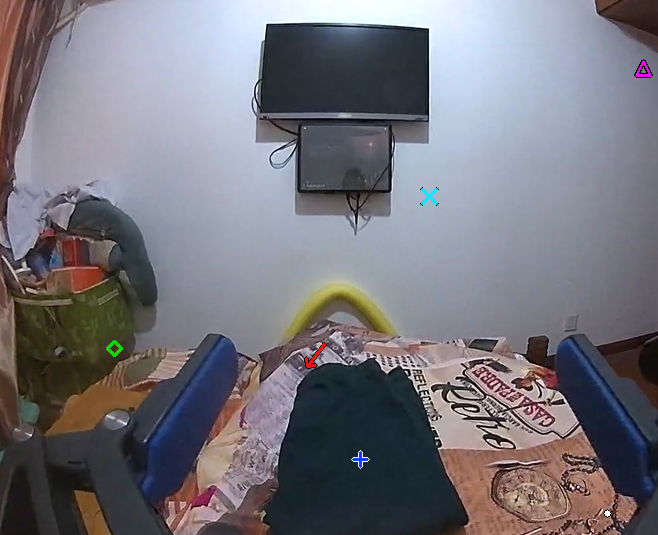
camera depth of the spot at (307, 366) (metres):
0.9
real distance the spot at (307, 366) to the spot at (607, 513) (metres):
0.7
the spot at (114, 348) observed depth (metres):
1.5
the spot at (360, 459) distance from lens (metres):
0.5
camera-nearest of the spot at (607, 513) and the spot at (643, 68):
spot at (607, 513)
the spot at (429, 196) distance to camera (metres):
1.7
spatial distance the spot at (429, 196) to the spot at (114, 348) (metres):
1.6
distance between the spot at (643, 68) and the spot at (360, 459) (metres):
2.5
